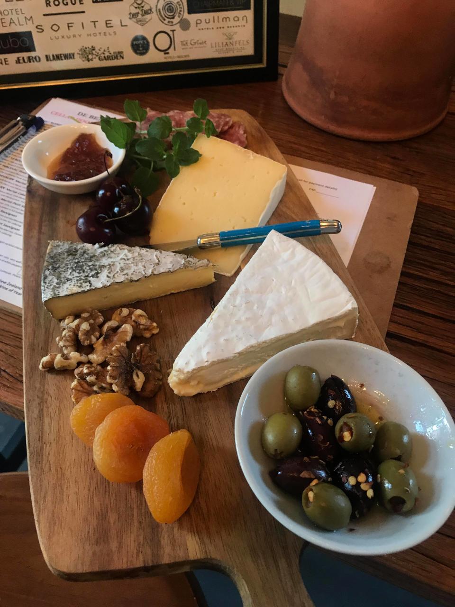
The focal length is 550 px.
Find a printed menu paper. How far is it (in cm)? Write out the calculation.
Pixel: (338, 205)
Endpoints: (293, 164), (357, 237)
Span in pixels = √((357 − 293)² + (237 − 164)²) = 97 px
Real span ≈ 7.6 cm
Depth = focal length × real span / span in pixels = 550 × 7.6 / 97 = 43.1 cm
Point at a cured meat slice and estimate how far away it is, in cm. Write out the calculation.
Pixel: (216, 117)
Endpoints: (147, 114), (244, 132)
Span in pixels = √((244 − 147)² + (132 − 114)²) = 99 px
Real span ≈ 8.0 cm
Depth = focal length × real span / span in pixels = 550 × 8.0 / 99 = 44.4 cm
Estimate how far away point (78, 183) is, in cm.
39.4
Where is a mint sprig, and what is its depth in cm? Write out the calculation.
Pixel: (156, 142)
Endpoints: (116, 146), (216, 132)
Span in pixels = √((216 − 116)² + (146 − 132)²) = 101 px
Real span ≈ 7.5 cm
Depth = focal length × real span / span in pixels = 550 × 7.5 / 101 = 40.8 cm
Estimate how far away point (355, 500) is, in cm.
26.3
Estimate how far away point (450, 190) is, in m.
0.440
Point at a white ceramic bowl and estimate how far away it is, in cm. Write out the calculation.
Pixel: (56, 147)
Endpoints: (22, 157), (123, 156)
Span in pixels = √((123 − 22)² + (157 − 156)²) = 101 px
Real span ≈ 7.6 cm
Depth = focal length × real span / span in pixels = 550 × 7.6 / 101 = 41.4 cm
